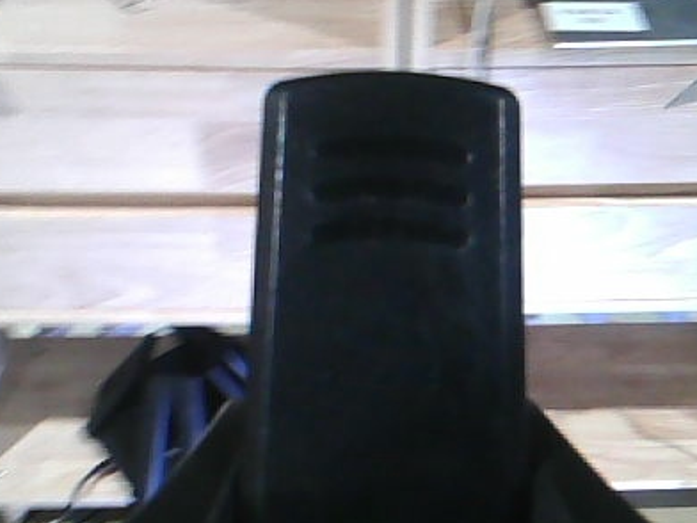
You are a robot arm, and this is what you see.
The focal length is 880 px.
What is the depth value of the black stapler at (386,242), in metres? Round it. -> 0.11m
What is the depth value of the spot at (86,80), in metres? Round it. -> 0.73m
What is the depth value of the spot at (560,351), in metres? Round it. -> 1.37m
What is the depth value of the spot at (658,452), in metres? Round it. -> 1.23m
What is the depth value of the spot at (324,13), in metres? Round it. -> 0.77m
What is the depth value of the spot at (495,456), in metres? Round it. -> 0.10m
